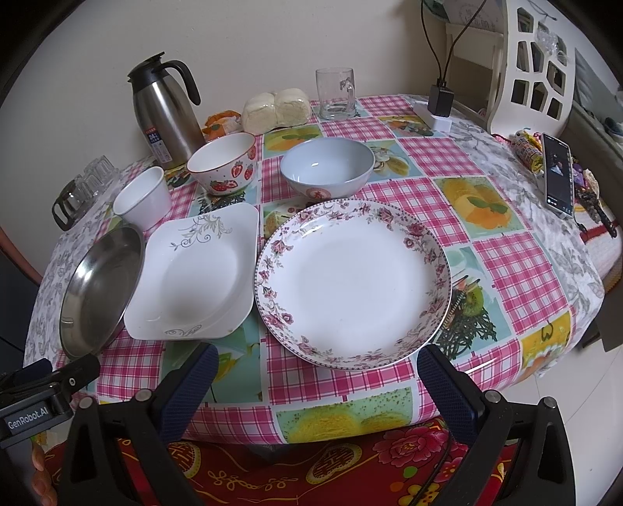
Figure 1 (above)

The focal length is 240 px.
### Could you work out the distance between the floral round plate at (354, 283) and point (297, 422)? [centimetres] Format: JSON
{"estimate_cm": 13.5}

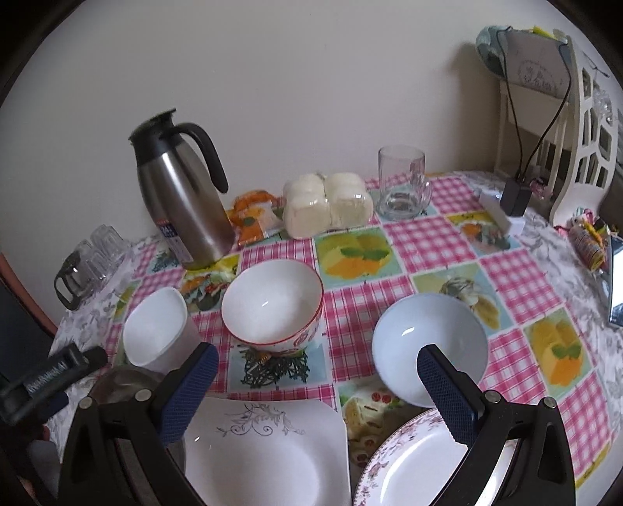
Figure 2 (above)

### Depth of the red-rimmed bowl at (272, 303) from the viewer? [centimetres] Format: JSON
{"estimate_cm": 30.8}

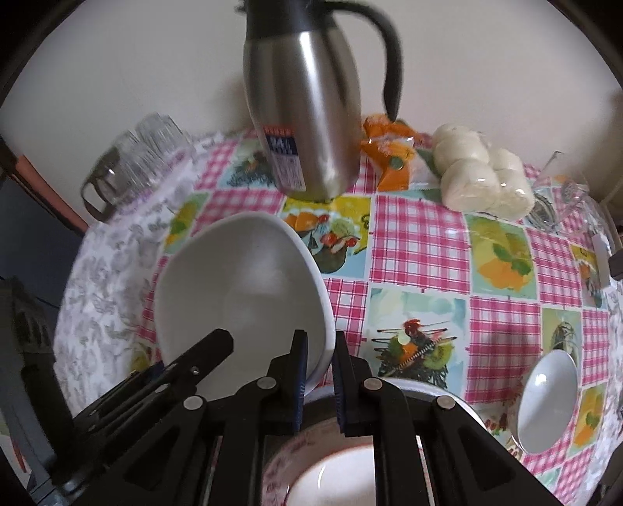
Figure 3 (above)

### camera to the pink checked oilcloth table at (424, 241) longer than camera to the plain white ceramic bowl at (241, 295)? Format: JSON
{"estimate": true}

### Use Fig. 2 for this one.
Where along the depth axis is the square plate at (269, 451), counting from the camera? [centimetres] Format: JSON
{"estimate_cm": 18.4}

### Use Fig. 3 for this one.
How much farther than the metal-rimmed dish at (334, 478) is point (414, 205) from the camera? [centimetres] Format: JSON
{"estimate_cm": 12.9}

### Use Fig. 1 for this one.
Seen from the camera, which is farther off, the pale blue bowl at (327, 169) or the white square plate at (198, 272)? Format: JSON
{"estimate": "pale blue bowl"}

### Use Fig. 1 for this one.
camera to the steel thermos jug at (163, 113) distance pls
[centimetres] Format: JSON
{"estimate_cm": 33.2}

